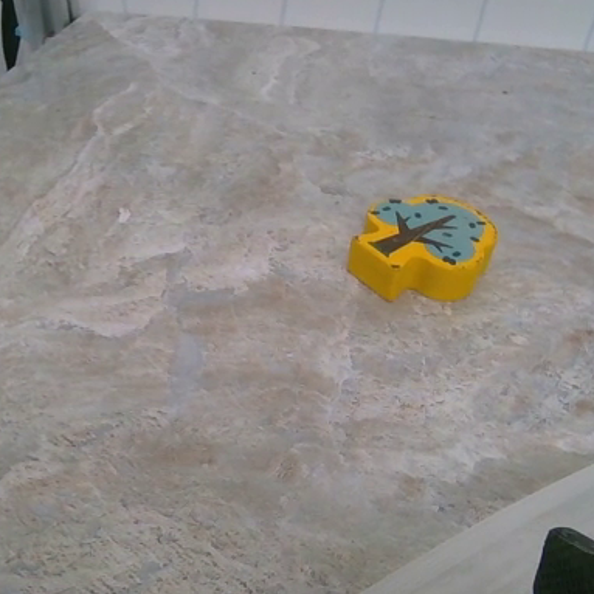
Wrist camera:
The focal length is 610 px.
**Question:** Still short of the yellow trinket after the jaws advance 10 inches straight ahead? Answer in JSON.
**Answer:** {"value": false}

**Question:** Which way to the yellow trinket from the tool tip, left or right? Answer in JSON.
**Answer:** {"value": "right"}

